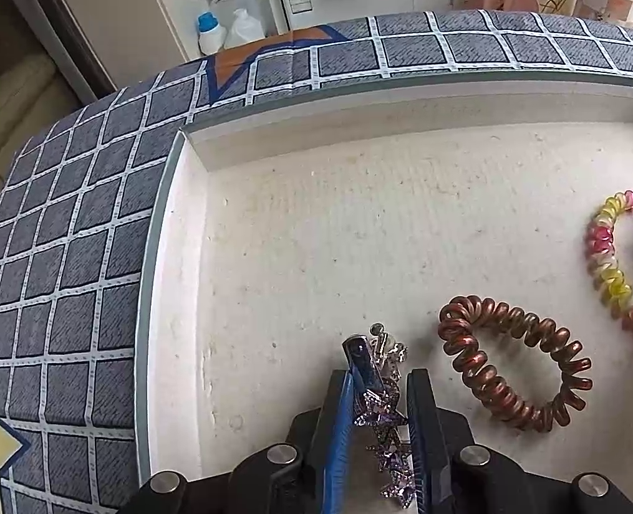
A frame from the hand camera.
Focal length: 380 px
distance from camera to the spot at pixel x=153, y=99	26 centimetres
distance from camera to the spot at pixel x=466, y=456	7 centimetres
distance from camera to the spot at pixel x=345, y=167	18 centimetres
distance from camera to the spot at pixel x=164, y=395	13 centimetres
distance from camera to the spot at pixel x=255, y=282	17 centimetres
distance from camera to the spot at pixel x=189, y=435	14 centimetres
